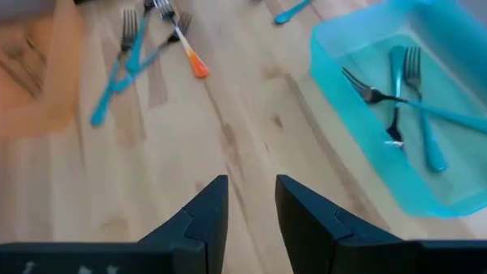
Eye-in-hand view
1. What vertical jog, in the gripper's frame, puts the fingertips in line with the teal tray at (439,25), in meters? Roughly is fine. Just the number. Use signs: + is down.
-0.08
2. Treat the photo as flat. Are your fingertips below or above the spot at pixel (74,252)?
above
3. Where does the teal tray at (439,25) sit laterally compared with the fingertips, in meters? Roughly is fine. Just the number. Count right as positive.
0.27
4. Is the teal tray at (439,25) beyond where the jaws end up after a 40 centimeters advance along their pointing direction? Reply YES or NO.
NO
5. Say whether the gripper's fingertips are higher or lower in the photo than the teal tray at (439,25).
lower
